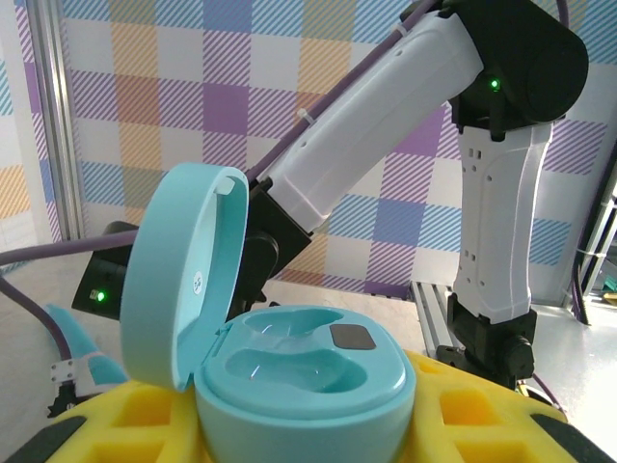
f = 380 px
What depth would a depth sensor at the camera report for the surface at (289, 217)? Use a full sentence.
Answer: The surface at (289, 217) sits 27.3 cm from the camera.
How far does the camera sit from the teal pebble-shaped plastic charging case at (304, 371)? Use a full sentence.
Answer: The distance between the lens and the teal pebble-shaped plastic charging case at (304, 371) is 7.6 cm.
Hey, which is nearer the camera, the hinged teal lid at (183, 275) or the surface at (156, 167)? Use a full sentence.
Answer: Checking the hinged teal lid at (183, 275) against the surface at (156, 167), the one with less depth is the hinged teal lid at (183, 275).
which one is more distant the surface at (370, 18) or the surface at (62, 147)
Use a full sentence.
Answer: From the camera's viewpoint, the farther of the surface at (370, 18) and the surface at (62, 147) is the surface at (62, 147).
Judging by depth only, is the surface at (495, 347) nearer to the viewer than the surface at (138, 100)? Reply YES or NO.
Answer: YES.
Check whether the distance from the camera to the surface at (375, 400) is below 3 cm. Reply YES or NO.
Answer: NO.
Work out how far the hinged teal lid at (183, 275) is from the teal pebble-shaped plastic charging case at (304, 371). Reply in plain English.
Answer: Straight-line distance, the hinged teal lid at (183, 275) to the teal pebble-shaped plastic charging case at (304, 371): 3.2 cm.
